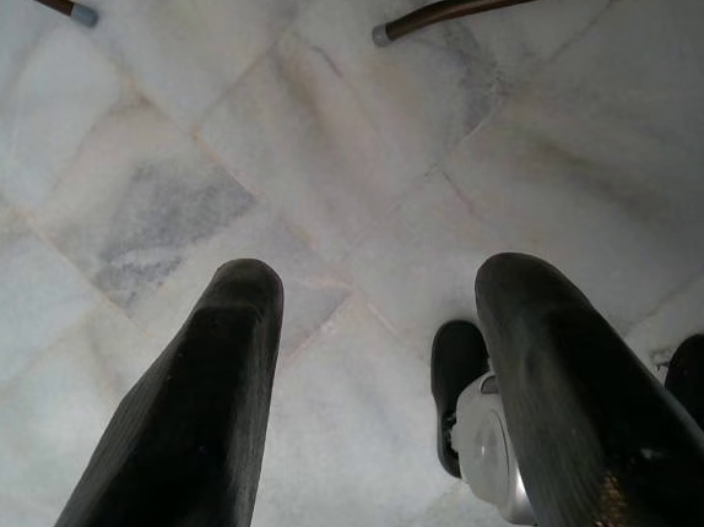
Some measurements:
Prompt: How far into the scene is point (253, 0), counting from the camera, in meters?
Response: about 0.690 meters

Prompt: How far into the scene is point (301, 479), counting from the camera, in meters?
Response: about 0.675 meters

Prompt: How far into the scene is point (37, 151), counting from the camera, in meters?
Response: about 0.726 meters

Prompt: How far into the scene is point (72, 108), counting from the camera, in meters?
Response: about 0.719 meters

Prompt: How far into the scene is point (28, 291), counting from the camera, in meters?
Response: about 0.727 meters

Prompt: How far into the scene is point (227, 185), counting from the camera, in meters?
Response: about 0.689 meters

